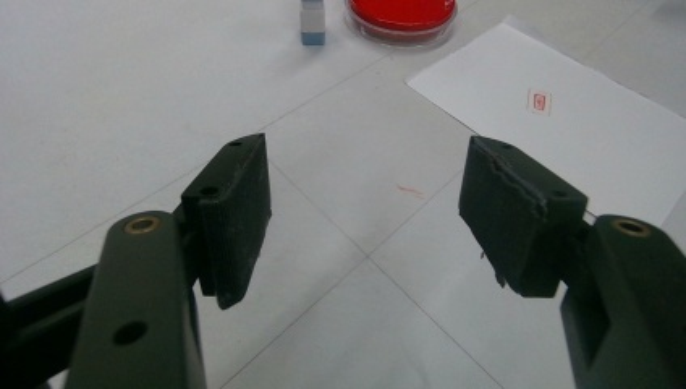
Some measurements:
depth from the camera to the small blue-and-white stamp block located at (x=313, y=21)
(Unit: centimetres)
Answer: The camera is separated from the small blue-and-white stamp block located at (x=313, y=21) by 22.9 centimetres.
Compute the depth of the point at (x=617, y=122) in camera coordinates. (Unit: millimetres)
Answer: From where the picture was taken, the point at (x=617, y=122) is about 206 millimetres away.
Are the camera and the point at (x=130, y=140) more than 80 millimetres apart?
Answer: yes
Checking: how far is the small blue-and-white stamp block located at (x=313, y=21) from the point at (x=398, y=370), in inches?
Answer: Straight-line distance, the small blue-and-white stamp block located at (x=313, y=21) to the point at (x=398, y=370): 8.2 inches.
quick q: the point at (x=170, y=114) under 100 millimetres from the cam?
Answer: no
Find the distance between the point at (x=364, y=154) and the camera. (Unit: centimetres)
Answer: The z-distance from the camera to the point at (x=364, y=154) is 18.6 centimetres.
